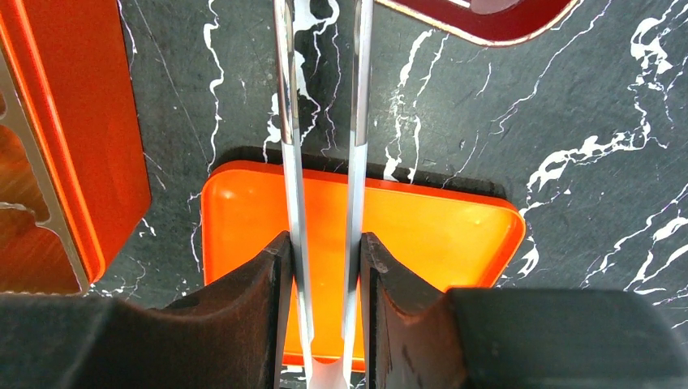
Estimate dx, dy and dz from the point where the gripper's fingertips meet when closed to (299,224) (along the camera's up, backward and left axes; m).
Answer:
(0.009, 0.028, 0.008)

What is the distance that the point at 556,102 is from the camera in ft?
0.579

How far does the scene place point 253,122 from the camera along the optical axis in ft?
0.584

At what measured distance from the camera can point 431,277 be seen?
24.5cm

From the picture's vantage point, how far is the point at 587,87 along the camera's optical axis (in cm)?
17.2

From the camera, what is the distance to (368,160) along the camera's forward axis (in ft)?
0.631

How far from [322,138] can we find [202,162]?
0.067 meters

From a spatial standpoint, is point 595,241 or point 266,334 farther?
point 595,241

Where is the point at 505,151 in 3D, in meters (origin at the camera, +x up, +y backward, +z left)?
(0.025, -0.192, -0.088)

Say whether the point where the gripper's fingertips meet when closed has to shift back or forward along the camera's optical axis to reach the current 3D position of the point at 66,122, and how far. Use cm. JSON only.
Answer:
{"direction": "back", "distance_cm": 2.6}

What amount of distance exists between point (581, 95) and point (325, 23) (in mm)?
131

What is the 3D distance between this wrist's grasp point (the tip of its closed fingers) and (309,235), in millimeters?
71

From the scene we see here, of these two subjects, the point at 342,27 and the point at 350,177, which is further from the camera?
the point at 342,27

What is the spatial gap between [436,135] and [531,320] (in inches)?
6.39

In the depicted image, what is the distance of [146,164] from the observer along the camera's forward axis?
190 mm

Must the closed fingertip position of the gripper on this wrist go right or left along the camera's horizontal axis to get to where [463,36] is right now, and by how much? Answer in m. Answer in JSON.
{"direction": "right", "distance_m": 0.054}

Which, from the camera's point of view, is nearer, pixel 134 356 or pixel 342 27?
pixel 134 356

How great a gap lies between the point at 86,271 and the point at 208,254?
73 millimetres

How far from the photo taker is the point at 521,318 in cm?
3.2

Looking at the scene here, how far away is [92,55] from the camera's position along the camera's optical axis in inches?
5.24

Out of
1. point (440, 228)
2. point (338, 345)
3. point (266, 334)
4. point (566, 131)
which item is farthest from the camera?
point (338, 345)

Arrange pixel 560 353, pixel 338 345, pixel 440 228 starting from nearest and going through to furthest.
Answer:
pixel 560 353, pixel 440 228, pixel 338 345

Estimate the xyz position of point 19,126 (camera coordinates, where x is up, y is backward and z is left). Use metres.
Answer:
(0.023, -0.111, 0.103)

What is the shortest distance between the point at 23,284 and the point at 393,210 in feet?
0.606

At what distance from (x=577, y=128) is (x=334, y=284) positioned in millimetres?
173

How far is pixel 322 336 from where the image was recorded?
280 millimetres

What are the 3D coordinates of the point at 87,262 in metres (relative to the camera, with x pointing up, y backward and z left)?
(-0.028, -0.149, 0.110)
